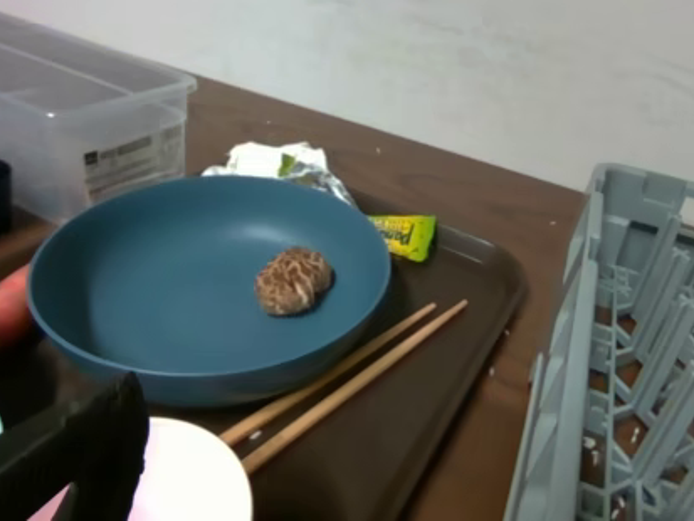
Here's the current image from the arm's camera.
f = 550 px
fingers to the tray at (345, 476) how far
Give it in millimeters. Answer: Something like 199 millimeters.
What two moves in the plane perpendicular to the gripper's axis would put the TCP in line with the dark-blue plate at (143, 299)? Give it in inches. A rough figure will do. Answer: It's 7 inches left and 5 inches down.
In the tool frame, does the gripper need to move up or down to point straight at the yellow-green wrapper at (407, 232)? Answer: Shift down.
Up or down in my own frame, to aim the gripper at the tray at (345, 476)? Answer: You'd move down.
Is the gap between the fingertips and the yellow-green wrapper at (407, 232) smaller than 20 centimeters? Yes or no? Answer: no
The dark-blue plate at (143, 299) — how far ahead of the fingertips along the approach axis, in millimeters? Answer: Approximately 221 millimeters.
